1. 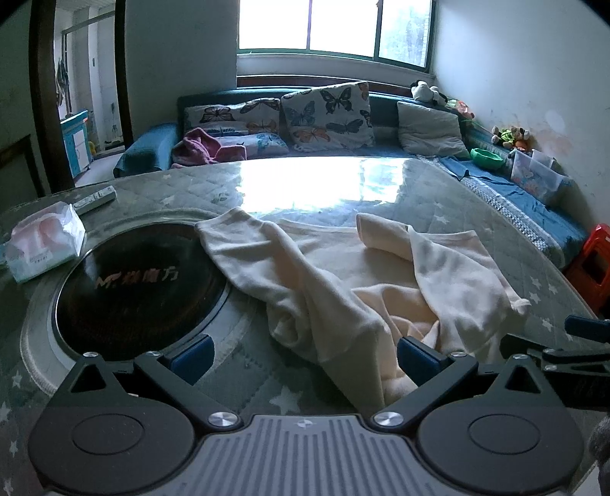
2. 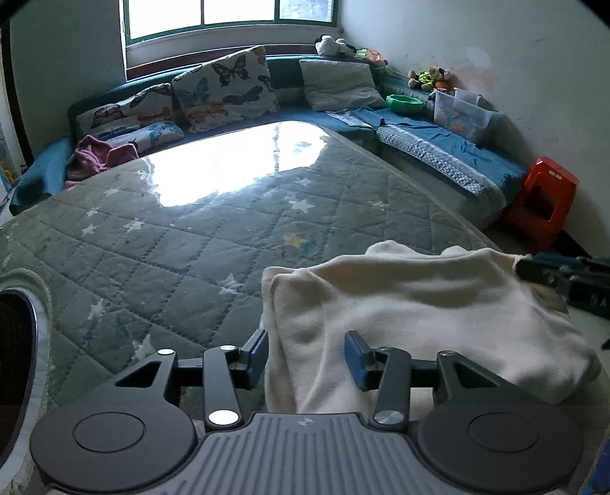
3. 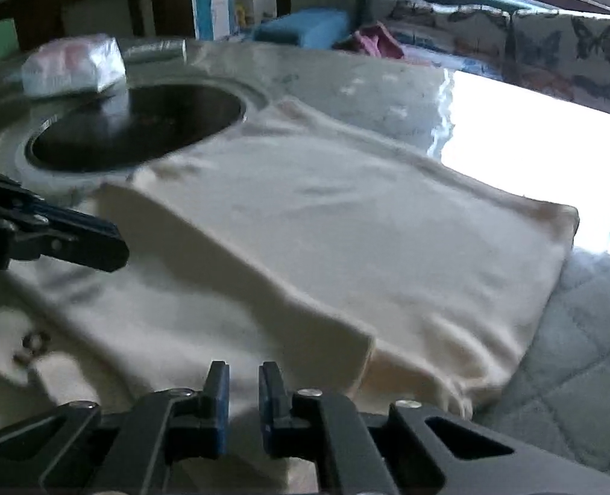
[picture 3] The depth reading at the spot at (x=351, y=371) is 15.8 cm.
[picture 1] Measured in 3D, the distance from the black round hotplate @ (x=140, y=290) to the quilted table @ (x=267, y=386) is 18.5 cm.
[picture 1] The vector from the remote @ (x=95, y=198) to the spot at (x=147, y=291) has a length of 29.7 cm.
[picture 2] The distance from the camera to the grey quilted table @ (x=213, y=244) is 26.5 cm.
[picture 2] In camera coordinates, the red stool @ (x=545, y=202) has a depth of 115.5 cm.
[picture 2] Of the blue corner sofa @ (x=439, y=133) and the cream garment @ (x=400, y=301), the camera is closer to the cream garment.
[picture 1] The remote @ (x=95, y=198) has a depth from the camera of 42.3 cm.
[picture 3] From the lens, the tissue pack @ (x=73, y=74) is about 49.8 cm away.
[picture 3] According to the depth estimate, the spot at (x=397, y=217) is 28.9 cm from the camera.
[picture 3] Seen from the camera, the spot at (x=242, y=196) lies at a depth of 30.4 cm.
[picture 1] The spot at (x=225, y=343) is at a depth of 23.0 cm.
